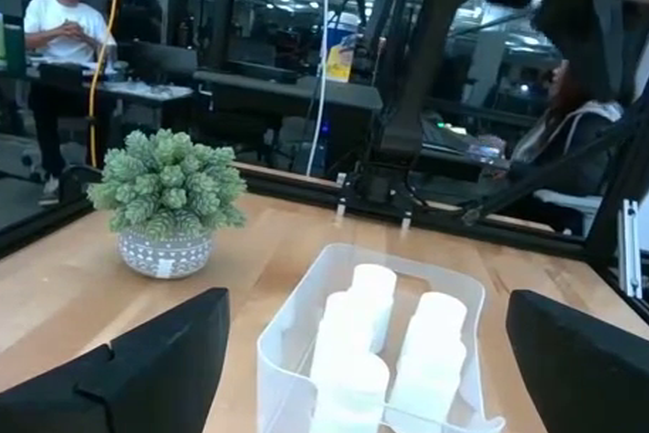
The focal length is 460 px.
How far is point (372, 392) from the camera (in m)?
0.252
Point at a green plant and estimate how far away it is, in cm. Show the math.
Pixel: (171, 188)
Opposite edges: (91, 185), (244, 185)
Size in the image = 244 - 91 = 153 px
Physical size ≈ 14.4 cm
Depth = focal length * physical size / size in the image = 460 * 14.4 / 153 = 43.3 cm
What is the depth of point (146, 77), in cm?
222.5
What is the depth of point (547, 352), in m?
0.086
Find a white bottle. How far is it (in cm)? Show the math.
Pixel: (347, 415)
Opposite edges: (315, 407), (379, 421)
Size in the image = sqrt((379 - 315)^2 + (421 - 407)^2) = 66 px
Physical size ≈ 3.6 cm
Depth = focal length * physical size / size in the image = 460 * 3.6 / 66 = 25.1 cm
